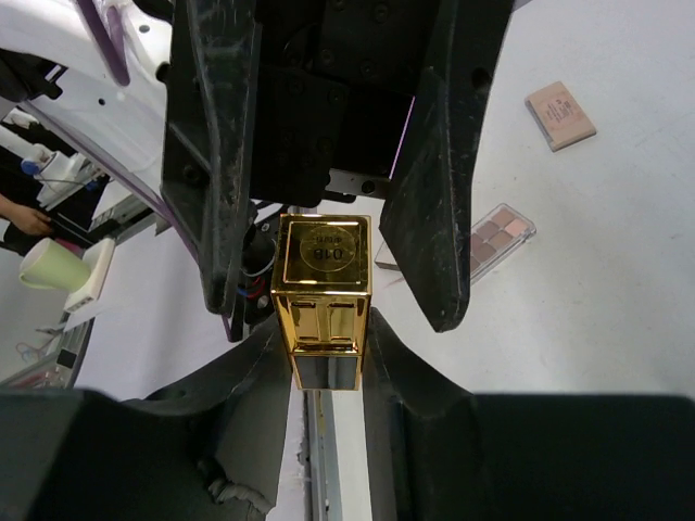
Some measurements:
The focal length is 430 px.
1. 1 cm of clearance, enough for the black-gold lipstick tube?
No.
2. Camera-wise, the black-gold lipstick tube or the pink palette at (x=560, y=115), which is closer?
The black-gold lipstick tube.
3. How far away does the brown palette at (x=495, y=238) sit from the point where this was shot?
About 44.8 cm.
